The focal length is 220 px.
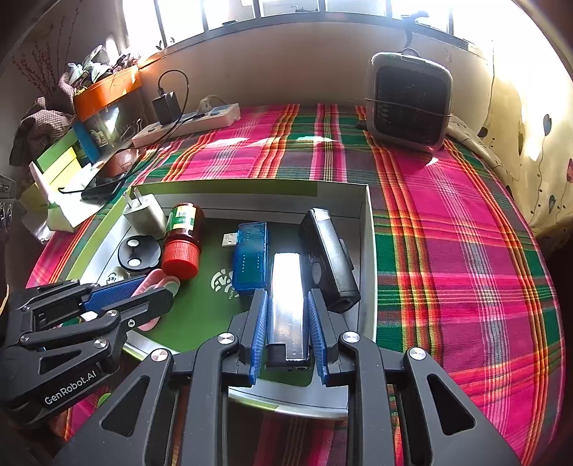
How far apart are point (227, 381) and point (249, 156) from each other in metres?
0.256

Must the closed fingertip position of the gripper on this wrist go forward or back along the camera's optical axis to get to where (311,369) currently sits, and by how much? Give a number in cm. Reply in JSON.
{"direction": "back", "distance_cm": 2.0}

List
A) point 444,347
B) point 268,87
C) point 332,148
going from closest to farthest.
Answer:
point 444,347
point 332,148
point 268,87

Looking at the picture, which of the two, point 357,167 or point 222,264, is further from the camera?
point 357,167

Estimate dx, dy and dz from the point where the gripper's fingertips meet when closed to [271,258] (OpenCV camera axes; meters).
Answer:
(-0.011, -0.023, 0.030)

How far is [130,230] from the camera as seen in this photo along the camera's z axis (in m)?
0.200

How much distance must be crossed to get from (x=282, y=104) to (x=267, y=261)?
40.7 centimetres

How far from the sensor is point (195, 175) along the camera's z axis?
251 mm

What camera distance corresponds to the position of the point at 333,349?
0.072m

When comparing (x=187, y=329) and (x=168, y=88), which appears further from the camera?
(x=168, y=88)

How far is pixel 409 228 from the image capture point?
0.166m

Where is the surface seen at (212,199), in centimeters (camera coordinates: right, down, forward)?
(-6.5, -3.7, 18.8)

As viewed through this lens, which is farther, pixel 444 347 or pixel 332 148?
pixel 332 148

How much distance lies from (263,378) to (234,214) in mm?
135

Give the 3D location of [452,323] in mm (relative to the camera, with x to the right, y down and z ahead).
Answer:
(115, 57, 110)

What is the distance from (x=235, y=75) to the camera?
15.78 inches

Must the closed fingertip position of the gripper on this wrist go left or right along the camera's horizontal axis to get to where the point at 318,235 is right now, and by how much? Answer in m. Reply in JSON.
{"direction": "right", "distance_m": 0.020}

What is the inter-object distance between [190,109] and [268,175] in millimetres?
447

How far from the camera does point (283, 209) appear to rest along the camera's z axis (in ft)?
0.588

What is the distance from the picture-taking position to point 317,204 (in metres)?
0.169

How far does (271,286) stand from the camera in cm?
13.0

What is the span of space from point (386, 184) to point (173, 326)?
23.1cm

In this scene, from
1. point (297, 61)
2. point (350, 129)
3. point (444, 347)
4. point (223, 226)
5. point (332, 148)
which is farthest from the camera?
point (297, 61)

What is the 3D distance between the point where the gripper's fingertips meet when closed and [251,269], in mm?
30

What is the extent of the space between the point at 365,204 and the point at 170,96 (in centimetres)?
44.5

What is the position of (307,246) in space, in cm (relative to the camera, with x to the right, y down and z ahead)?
(1.5, 0.4, 14.5)

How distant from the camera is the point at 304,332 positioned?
0.107 metres
